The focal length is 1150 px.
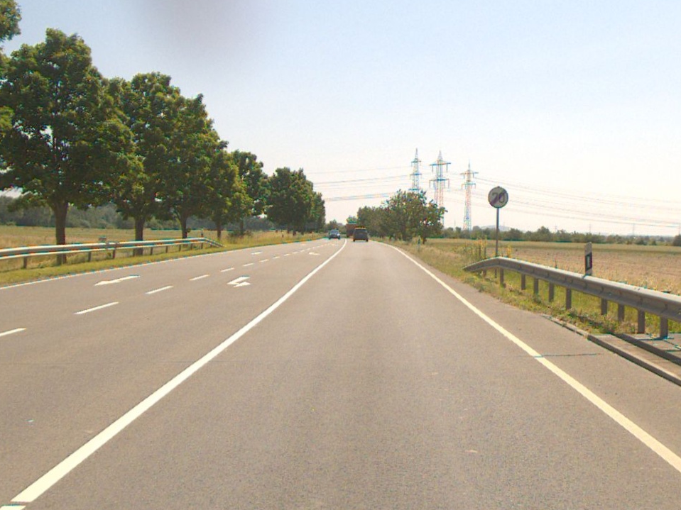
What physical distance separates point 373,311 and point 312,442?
1299cm

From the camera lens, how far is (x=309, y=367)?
1240 centimetres

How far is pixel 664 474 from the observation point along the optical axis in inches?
273

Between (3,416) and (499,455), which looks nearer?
(499,455)

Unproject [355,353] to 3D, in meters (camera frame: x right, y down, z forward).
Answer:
(0.18, 1.13, 13.81)

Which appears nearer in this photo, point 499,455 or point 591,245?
point 499,455

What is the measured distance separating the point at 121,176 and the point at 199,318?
32305 mm

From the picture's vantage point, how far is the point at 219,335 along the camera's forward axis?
53.3ft

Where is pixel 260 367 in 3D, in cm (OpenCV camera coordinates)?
(-84, 114, 1230)

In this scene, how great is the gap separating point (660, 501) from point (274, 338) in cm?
995

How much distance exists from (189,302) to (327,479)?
16.3m

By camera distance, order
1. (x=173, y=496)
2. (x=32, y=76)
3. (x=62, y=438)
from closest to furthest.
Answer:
(x=173, y=496), (x=62, y=438), (x=32, y=76)

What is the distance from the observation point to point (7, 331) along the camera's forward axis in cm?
1654

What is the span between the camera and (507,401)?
9.78 meters

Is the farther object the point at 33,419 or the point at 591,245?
the point at 591,245

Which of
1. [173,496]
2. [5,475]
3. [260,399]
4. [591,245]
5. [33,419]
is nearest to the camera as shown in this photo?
[173,496]

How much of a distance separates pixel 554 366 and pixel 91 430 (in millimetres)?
5709

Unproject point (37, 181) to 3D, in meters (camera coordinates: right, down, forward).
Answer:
(-11.42, -2.67, 43.90)

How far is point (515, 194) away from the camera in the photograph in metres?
33.9

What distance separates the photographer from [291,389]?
10.6 meters

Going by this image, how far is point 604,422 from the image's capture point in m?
8.84

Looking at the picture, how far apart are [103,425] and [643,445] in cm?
391

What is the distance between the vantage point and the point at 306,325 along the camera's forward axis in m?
17.8
